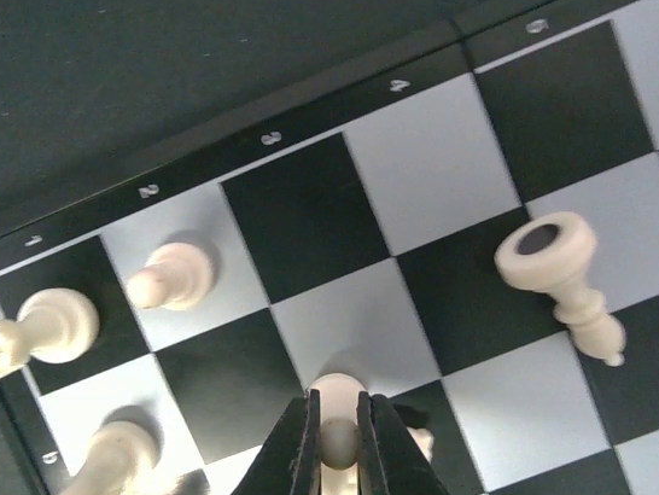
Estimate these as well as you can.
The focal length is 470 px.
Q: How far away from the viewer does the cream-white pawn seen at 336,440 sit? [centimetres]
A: 9.2 cm or so.
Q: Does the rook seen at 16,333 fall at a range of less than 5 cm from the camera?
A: no
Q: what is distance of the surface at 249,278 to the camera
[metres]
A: Looks like 0.112 m.
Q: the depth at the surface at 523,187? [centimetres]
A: About 10.9 cm.
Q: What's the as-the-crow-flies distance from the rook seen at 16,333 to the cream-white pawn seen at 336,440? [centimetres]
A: That's roughly 6.6 cm.
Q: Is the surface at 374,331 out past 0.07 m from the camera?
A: yes
